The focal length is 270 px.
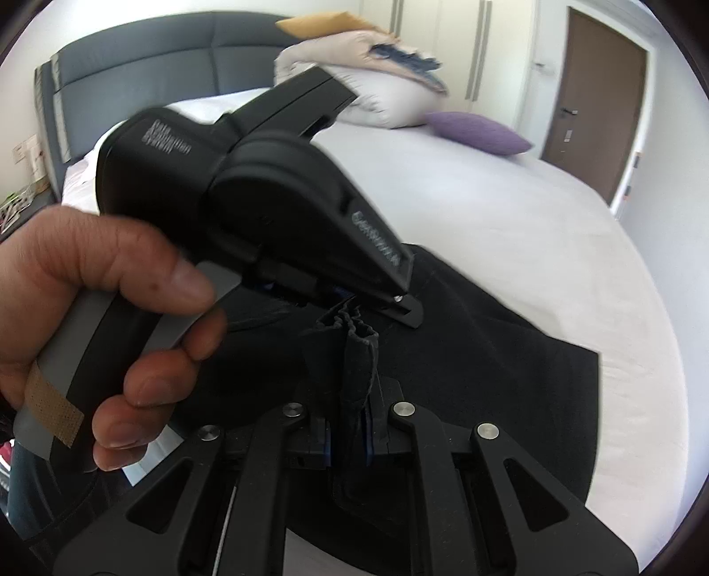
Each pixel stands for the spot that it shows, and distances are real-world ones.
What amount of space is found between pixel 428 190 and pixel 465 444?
0.42m

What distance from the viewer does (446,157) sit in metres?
0.58

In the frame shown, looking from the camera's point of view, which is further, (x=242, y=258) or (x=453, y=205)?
(x=453, y=205)

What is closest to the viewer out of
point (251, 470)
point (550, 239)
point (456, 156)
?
point (251, 470)

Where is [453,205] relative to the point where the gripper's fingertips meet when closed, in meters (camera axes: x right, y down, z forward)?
(0.159, -0.173, 0.262)

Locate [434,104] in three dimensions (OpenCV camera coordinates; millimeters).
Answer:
(298, -664, 764)

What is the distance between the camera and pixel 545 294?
0.864ft

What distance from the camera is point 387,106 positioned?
70.4cm

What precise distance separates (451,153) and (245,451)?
0.75m

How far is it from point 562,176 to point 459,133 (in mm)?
481

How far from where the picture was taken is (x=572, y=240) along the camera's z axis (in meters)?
0.37

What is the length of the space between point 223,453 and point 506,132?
98.6 cm

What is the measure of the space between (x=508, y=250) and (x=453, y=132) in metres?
0.65

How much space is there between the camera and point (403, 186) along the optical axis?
0.42 metres

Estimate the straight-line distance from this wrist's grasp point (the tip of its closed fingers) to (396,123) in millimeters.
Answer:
863

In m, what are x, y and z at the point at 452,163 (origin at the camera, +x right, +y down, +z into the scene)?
(0.238, -0.301, 0.554)

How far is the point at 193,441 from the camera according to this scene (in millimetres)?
70

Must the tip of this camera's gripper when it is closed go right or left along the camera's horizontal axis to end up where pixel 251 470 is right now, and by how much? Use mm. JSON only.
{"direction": "left", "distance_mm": 28}

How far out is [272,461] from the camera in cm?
6.4

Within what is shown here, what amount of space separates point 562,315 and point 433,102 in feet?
2.83

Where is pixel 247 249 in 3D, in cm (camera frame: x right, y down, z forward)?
(-3.5, -1.5, 8.9)

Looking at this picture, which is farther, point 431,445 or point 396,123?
point 396,123

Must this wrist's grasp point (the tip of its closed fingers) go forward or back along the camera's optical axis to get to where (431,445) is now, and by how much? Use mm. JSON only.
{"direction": "back", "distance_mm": 57}

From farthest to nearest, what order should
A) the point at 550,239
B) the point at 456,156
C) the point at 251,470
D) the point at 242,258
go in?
the point at 456,156 → the point at 550,239 → the point at 242,258 → the point at 251,470

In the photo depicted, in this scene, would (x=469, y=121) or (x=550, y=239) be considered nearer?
(x=550, y=239)

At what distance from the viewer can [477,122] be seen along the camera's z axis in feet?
2.28

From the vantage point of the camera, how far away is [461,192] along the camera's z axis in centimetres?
43.5
